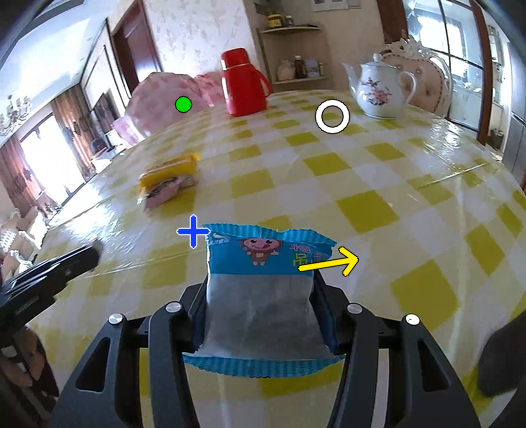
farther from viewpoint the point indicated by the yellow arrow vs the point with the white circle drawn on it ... the point with the white circle drawn on it
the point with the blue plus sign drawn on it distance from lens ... 0.224 m
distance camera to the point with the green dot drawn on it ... 1.052 m
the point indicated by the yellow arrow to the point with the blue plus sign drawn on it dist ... 0.173 m
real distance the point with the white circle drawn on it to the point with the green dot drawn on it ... 1.025 m
